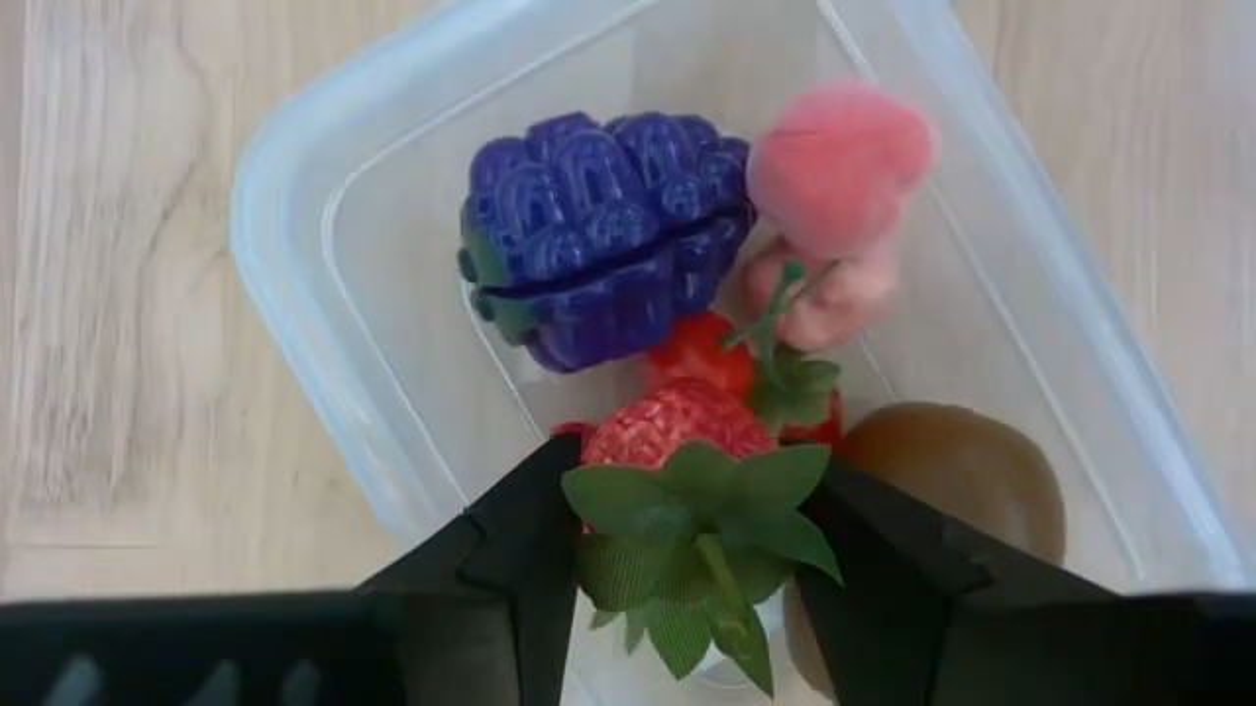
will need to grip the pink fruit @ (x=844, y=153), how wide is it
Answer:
about 29 millimetres
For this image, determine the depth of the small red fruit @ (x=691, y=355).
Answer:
about 129 millimetres
